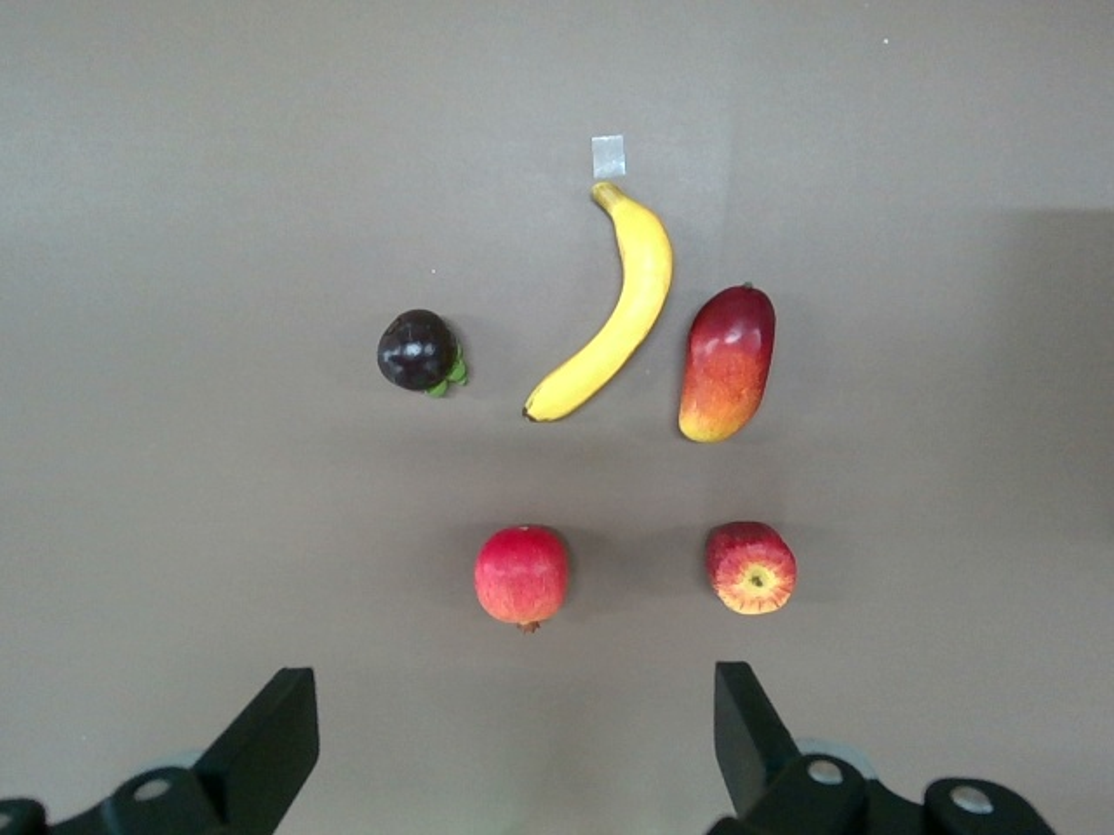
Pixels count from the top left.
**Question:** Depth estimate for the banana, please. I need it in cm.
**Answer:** 51.6

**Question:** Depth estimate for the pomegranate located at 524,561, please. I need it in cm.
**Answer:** 52.3

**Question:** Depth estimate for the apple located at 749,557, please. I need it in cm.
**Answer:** 51.2

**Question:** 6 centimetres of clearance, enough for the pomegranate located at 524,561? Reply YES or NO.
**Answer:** NO

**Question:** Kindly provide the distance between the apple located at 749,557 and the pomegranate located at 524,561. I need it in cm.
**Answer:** 17.1

